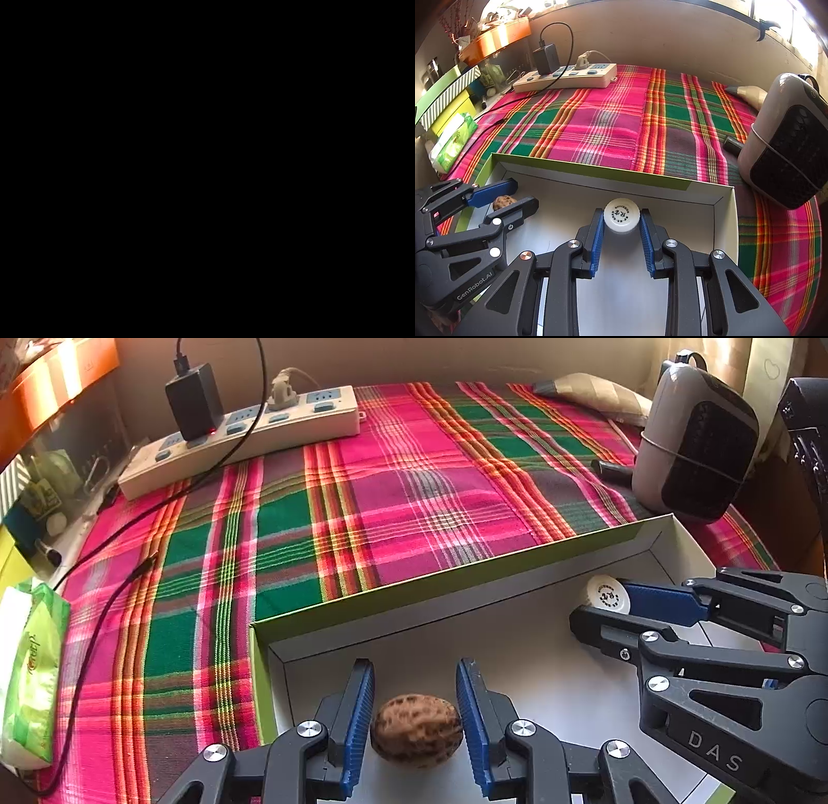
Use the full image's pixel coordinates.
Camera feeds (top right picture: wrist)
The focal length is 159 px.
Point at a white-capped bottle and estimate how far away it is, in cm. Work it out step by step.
Position in the image: (621, 215)
Opposite edges: (608, 228), (634, 203)
Apparent size = √((634 - 608)² + (228 - 203)²) = 36 px
Physical size ≈ 2.7 cm
Depth = focal length × physical size / apparent size = 159 × 2.7 / 36 = 11.9 cm
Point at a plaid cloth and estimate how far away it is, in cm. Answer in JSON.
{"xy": [611, 124], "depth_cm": 19.5}
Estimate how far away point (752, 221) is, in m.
0.12
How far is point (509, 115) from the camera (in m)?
0.24
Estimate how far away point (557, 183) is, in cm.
14.8
